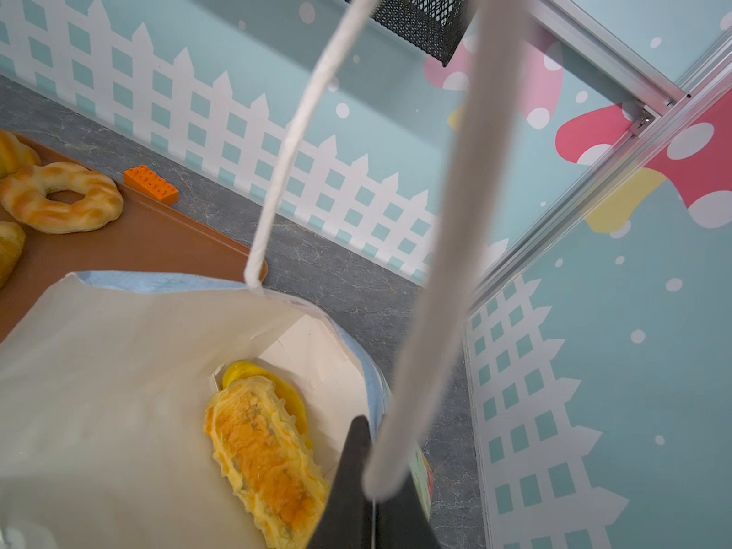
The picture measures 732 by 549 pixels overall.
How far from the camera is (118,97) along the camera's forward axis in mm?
505

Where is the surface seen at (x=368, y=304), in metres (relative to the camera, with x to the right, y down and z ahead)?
(0.004, 0.047, 0.522)

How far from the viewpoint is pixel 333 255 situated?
55.5 cm

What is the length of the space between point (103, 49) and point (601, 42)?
2.273 ft

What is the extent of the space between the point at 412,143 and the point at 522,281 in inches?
12.20

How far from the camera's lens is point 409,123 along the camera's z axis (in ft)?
1.538

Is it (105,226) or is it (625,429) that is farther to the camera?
(105,226)

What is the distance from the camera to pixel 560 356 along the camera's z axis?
0.432 meters

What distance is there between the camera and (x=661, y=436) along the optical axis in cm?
29.6

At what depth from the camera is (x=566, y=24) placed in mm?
344

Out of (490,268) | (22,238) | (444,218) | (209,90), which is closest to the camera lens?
(444,218)

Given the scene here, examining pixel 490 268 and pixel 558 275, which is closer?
pixel 558 275

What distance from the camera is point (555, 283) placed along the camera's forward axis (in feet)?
1.603

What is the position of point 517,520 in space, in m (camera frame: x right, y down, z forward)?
(0.197, 0.297, 0.403)

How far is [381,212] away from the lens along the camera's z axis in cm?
57.3

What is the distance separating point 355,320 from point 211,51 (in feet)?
1.414

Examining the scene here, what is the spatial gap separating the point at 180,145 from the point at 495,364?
0.668 meters

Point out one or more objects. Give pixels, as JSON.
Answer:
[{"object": "paper bag", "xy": [84, 380]}]
